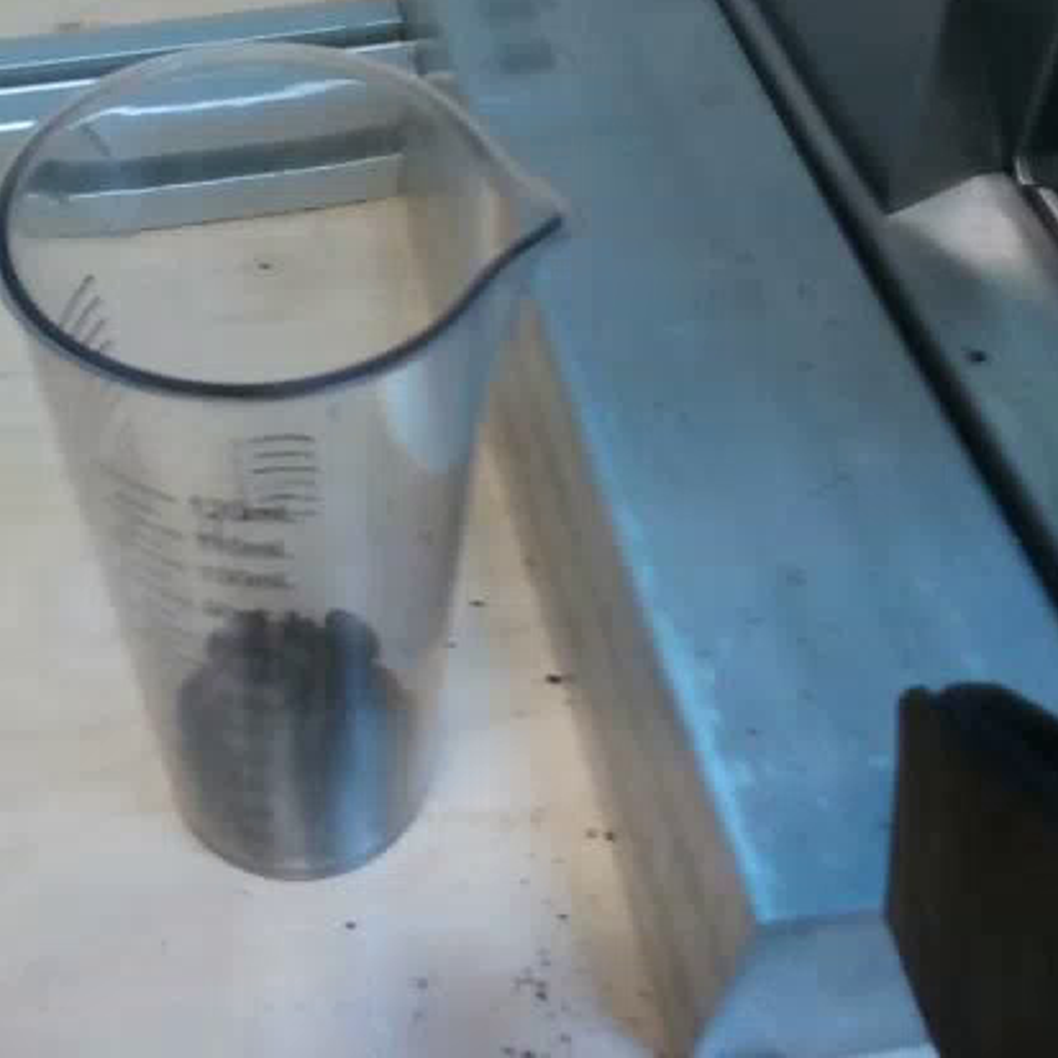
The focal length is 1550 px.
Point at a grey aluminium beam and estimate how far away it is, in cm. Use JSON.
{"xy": [777, 546], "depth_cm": 20.2}
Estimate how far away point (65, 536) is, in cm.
27.0
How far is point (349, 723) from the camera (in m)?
0.198
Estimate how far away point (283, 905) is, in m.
0.226
